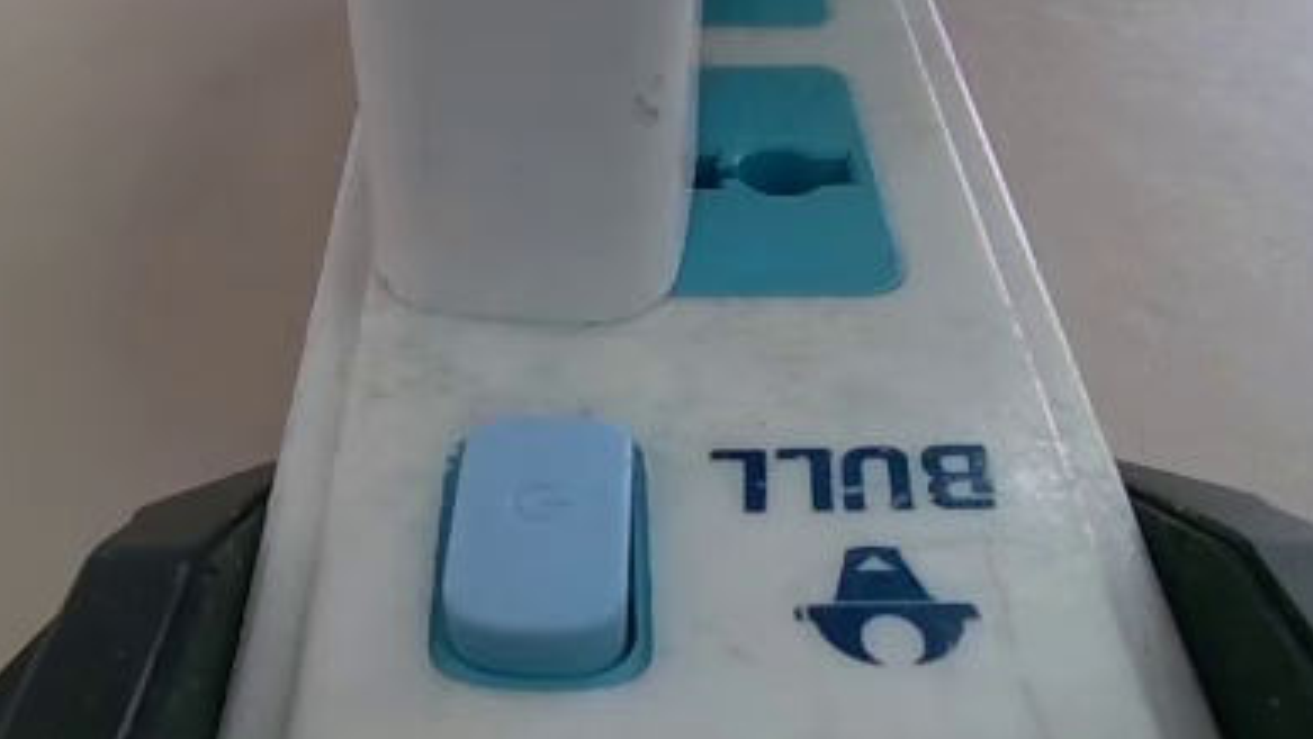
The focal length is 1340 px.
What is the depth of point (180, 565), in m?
0.08
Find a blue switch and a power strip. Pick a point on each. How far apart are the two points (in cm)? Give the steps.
Blue switch: at (541, 555), depth ≈ 8.0 cm
Power strip: at (818, 605), depth ≈ 8.1 cm
Difference in the image plane ≈ 1.7 cm
Depth difference = 8.1 - 8.0 = 0.1 cm
Total distance = √(difference in the image plane² + depth difference²) = √(1.7² + 0.1²) = 1.7 cm
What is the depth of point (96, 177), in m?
0.17
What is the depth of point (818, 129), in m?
0.12
